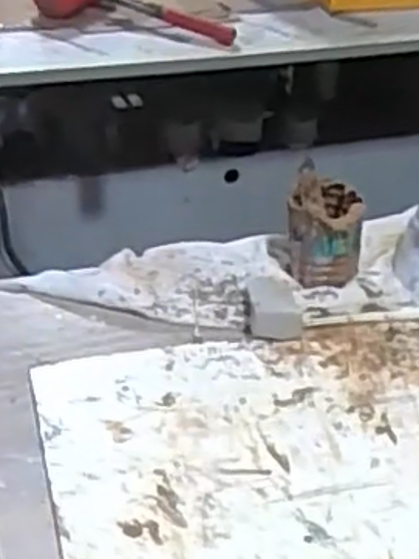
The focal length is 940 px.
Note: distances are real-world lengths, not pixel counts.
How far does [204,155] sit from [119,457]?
1335 mm

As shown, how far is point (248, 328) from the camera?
755mm

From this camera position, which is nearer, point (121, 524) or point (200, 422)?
point (121, 524)

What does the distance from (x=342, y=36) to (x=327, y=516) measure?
1.029m

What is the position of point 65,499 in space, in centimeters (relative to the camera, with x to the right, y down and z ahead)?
(-9.2, 14.1, 60.4)

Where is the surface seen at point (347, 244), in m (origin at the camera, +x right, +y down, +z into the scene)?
(0.115, -0.029, 0.792)

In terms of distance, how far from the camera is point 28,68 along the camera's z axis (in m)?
1.321

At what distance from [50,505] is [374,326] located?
0.309 metres

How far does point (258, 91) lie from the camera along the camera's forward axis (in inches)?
70.71

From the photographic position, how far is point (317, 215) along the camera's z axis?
77.6 cm

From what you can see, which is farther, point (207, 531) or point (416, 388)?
point (416, 388)

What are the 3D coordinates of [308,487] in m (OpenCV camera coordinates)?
(0.064, 0.135, 0.619)

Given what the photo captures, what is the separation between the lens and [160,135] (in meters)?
1.881

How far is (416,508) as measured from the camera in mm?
617

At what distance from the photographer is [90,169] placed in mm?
1940

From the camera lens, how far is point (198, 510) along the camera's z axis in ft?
1.966

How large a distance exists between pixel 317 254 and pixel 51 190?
45.28 inches

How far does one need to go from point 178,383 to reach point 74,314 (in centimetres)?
12.7

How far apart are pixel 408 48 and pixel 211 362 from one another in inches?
38.07

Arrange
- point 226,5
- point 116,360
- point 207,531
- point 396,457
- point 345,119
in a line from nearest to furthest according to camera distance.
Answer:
point 207,531 → point 396,457 → point 116,360 → point 226,5 → point 345,119

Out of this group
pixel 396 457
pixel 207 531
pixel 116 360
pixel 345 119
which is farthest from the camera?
pixel 345 119

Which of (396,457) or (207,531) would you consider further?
(396,457)

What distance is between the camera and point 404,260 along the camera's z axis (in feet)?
2.797
